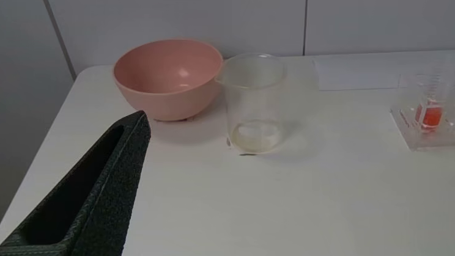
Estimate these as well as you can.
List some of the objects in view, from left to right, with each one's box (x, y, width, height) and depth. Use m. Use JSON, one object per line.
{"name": "pink bowl", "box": [113, 39, 110, 82], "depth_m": 0.592}
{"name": "clear plastic cup", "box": [216, 53, 70, 101], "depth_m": 0.517}
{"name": "vial with red liquid", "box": [415, 72, 30, 60], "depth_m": 0.493}

